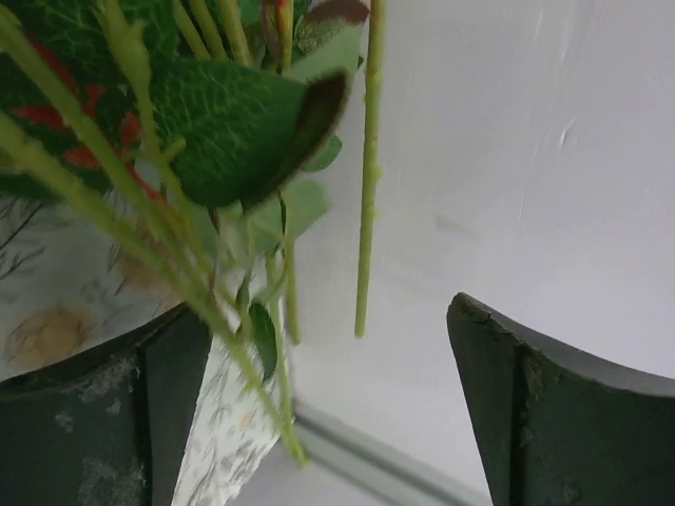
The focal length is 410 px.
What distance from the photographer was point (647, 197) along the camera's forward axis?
0.14m

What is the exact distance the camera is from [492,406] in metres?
0.11

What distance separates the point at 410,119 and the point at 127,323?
126 millimetres

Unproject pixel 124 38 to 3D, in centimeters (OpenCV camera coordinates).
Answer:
(-3.7, -3.8, 7.1)

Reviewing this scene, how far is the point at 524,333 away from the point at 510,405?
0.058 feet

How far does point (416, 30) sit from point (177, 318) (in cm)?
12.3

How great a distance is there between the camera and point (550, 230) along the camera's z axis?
157 mm

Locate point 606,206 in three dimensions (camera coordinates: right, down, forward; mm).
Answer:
(94, -17, 142)

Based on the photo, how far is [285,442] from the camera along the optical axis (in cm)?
31.7

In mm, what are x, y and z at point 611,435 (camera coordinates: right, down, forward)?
(43, 28, 63)

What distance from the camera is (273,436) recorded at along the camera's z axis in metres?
0.28

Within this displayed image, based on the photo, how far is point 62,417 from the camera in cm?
6.7

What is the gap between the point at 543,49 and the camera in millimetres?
127

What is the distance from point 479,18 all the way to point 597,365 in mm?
110

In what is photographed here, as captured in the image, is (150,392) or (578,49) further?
(578,49)

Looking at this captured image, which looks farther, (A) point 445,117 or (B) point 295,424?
(B) point 295,424

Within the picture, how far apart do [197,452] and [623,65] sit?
0.748ft

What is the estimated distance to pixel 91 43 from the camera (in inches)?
2.86

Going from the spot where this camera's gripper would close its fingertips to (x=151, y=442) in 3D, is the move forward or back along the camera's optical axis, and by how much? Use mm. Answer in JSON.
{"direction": "back", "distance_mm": 51}

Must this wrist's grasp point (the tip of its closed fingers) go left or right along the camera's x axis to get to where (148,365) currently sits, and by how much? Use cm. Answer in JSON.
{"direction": "left", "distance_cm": 4.2}

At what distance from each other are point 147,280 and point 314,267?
0.11m

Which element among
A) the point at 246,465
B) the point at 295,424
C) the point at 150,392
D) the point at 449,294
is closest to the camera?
the point at 150,392

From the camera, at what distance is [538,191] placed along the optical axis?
151 mm

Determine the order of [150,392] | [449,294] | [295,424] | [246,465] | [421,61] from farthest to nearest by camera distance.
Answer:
1. [295,424]
2. [246,465]
3. [449,294]
4. [421,61]
5. [150,392]

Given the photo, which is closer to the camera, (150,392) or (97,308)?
(150,392)

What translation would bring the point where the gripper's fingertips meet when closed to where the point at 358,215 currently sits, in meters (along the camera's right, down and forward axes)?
(0.013, -0.036, 0.049)

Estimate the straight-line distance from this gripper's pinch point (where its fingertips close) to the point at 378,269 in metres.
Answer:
0.07
